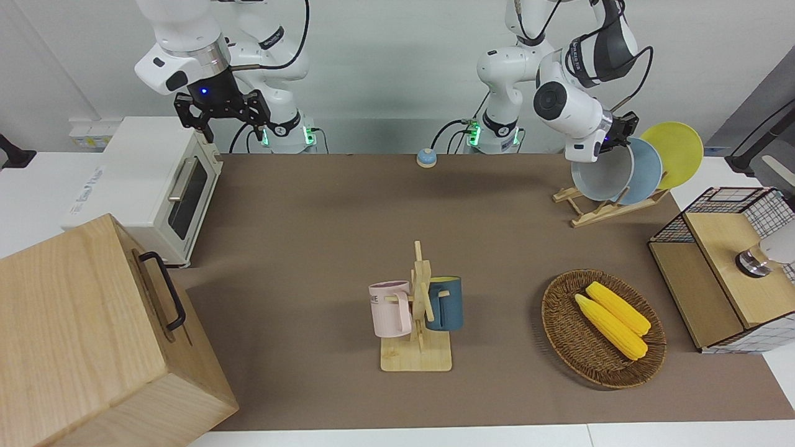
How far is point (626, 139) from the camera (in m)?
0.930
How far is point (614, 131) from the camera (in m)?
0.840
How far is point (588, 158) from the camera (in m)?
0.824
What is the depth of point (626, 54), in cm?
68.8
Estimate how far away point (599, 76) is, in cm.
73.0
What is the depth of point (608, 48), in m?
0.687
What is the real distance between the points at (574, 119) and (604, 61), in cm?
11.1
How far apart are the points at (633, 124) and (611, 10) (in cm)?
27.8
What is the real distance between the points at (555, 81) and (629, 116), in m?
0.267
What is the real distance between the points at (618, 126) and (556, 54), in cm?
22.5
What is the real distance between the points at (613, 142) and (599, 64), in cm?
26.6
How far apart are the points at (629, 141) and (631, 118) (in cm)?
8.9
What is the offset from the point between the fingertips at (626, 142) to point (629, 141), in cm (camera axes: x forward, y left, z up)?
-1.9, 0.4, -0.3
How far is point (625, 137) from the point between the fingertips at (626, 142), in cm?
5.4
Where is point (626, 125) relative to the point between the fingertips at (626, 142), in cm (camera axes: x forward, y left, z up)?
-4.7, 2.7, 3.0
